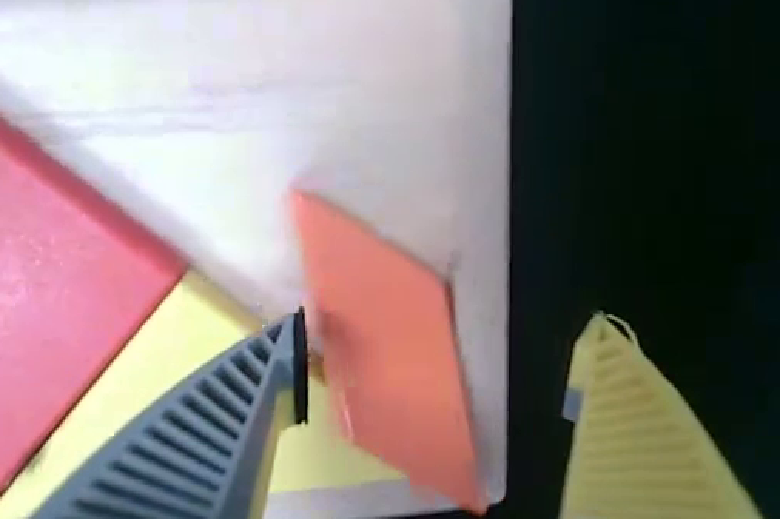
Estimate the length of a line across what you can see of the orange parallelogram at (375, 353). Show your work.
Real size ≈ 2.8 cm
Endpoints: (321, 363), (456, 339)
Apparent size = √((456 - 321)² + (363 - 339)²) = 137 px
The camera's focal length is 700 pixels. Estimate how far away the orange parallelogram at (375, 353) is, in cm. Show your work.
Depth = focal length × real size / apparent size = 700 × 2.8 / 137 = 14.3 cm
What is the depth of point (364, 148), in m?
0.131
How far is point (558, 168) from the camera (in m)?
0.136
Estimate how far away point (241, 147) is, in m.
0.129
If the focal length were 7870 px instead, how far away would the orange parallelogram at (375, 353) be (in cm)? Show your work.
Depth = focal length × real size / apparent size = 7870 × 2.8 / 137 = 160.8 cm
